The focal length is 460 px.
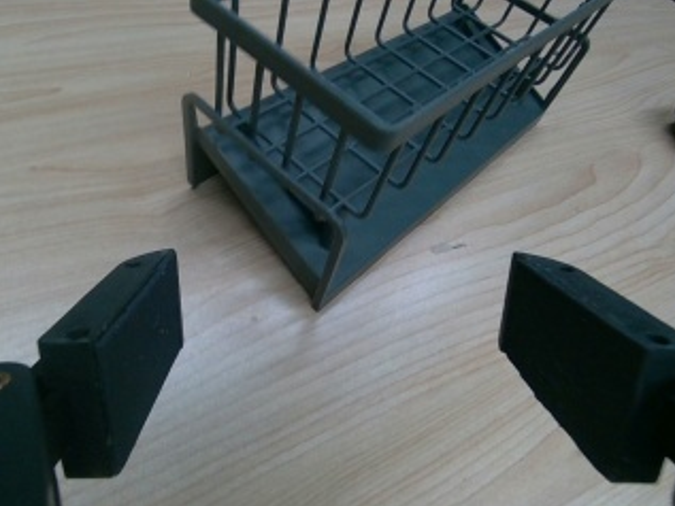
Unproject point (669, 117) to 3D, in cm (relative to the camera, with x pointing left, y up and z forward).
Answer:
(-25.9, 10.6, 38.4)

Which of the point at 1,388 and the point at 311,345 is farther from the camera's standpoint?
the point at 311,345

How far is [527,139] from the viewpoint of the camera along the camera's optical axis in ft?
1.058

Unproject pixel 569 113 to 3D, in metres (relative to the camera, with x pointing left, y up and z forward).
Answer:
(-0.170, 0.103, 0.355)

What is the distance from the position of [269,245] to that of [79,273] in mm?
87

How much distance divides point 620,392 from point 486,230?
0.658 feet

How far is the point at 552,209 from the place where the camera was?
0.950 feet

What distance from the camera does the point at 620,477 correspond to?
0.247ft

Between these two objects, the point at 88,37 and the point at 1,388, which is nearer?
the point at 1,388

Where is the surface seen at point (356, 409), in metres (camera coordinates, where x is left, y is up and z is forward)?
(-0.008, -0.065, 0.193)

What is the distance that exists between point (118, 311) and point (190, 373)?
0.399 feet

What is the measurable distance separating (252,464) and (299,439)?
0.067 feet

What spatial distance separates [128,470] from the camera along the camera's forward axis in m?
0.159

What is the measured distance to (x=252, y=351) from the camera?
195 mm

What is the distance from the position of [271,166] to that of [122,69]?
6.08 inches

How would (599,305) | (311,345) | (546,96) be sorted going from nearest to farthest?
(599,305)
(311,345)
(546,96)

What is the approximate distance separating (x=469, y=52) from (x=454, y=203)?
0.327 ft

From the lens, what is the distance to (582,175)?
31.5cm

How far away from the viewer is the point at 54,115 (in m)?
0.238

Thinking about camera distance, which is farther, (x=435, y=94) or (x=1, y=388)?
(x=435, y=94)

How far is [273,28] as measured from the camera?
0.332 meters

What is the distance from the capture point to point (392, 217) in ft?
0.748

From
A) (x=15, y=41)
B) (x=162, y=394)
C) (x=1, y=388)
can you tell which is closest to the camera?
(x=1, y=388)
